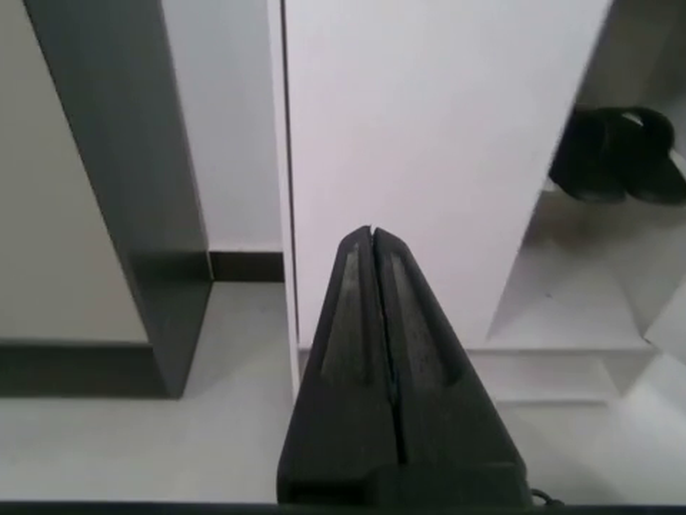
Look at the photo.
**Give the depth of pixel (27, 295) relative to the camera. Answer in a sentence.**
The distance between the lens and pixel (27, 295) is 61.0 centimetres.

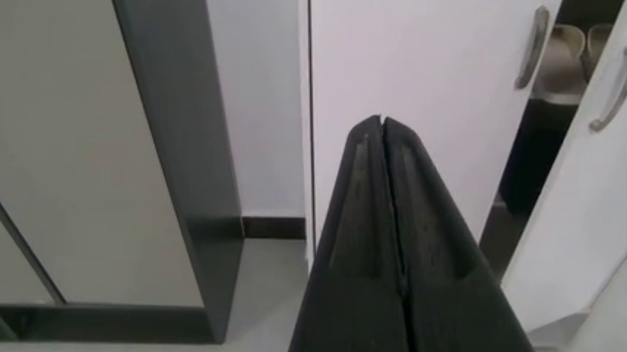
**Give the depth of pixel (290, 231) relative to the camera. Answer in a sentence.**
The distance between the lens and pixel (290, 231) is 125.6 centimetres.

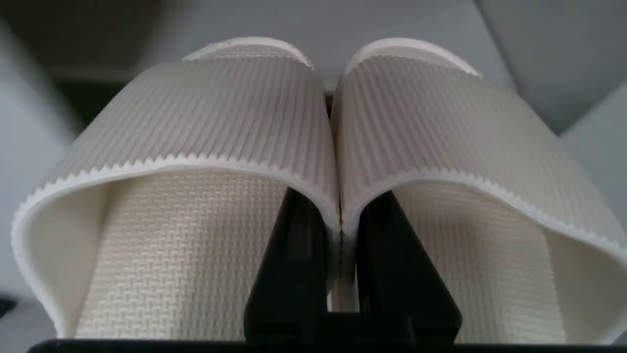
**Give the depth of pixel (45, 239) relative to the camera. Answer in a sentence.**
The distance between the lens and pixel (45, 239) is 13.1 centimetres.

